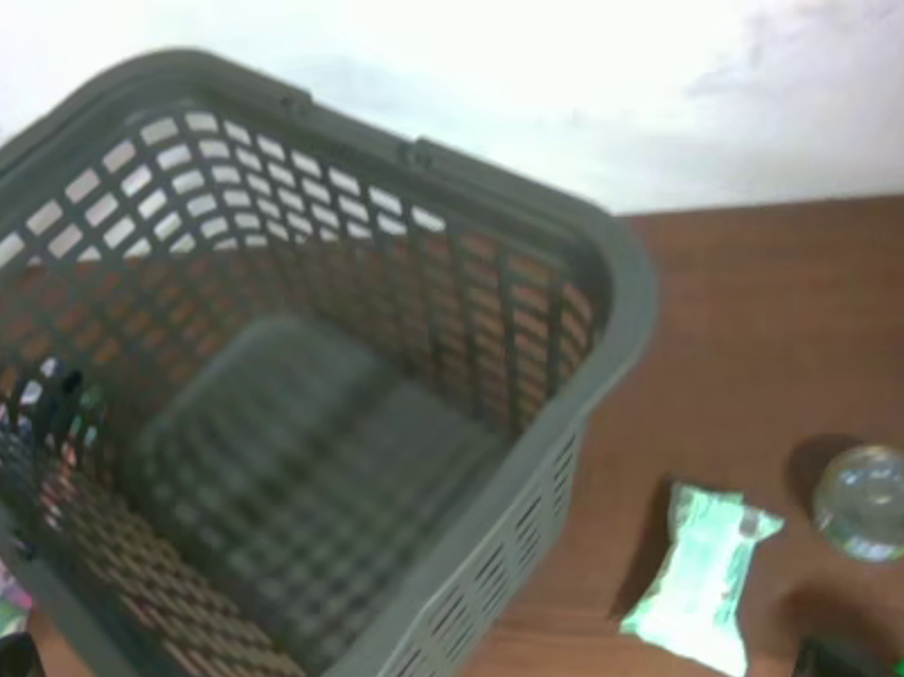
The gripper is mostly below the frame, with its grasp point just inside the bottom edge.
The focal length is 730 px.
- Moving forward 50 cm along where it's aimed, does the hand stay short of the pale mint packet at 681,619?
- No.
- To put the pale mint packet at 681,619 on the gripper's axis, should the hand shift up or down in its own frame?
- Down.
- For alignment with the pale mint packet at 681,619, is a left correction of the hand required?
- No.
